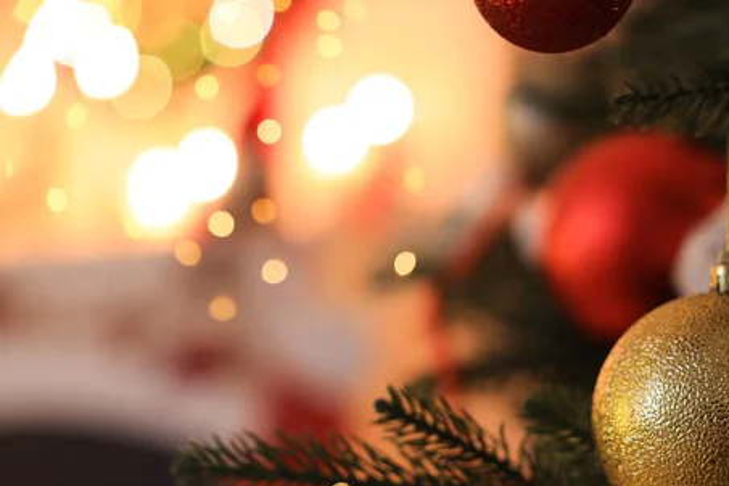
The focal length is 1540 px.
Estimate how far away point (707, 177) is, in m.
0.471
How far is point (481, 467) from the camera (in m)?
0.393
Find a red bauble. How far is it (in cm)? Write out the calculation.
Location: (625, 224)
Endpoints: (570, 314), (678, 137)
Apparent size = sqrt((678 - 570)^2 + (314 - 137)^2) = 207 px
Actual size ≈ 6.4 cm
Depth = focal length * actual size / apparent size = 1540 * 6.4 / 207 = 47.6 cm
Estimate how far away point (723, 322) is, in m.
0.342
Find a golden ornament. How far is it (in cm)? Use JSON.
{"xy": [720, 419], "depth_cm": 33.6}
